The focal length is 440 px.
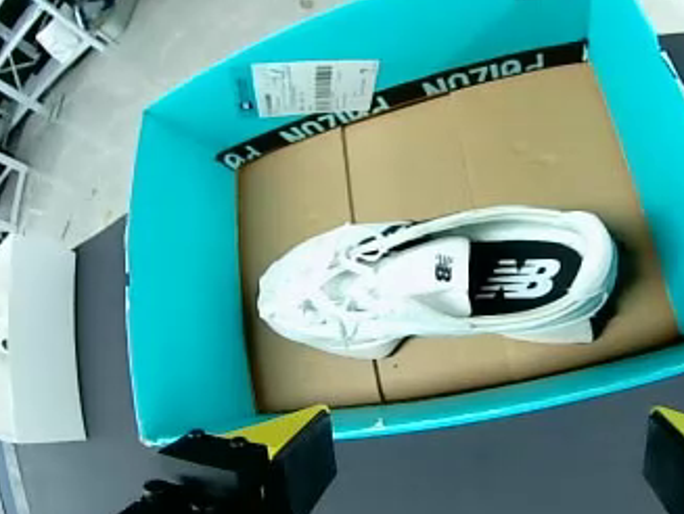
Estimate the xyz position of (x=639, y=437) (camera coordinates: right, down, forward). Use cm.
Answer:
(21.9, 14.7, 26.3)

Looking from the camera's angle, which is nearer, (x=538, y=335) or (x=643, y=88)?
(x=643, y=88)

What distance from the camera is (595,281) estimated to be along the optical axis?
209mm

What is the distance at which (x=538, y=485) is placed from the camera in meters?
0.29

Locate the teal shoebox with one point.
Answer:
[461,387]

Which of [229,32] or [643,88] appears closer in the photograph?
[643,88]

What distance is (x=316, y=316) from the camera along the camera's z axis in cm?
32.5

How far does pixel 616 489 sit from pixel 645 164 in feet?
0.86

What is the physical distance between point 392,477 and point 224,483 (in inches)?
12.62

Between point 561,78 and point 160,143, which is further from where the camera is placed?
point 160,143

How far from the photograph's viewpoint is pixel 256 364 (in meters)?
0.43

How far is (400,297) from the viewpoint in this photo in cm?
28.1

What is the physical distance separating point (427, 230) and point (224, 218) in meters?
0.26

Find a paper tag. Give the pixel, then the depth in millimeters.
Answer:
[316,86], 373 millimeters

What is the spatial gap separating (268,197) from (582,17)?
34.8 centimetres

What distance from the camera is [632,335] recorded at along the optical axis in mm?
276

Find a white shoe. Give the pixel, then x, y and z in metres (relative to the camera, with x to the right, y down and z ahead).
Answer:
[442,281], at (0.063, 0.015, 0.270)

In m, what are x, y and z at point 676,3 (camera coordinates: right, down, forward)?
(1.045, -0.902, 0.982)

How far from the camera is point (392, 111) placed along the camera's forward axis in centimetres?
41.8

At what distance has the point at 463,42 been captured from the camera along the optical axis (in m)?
0.33
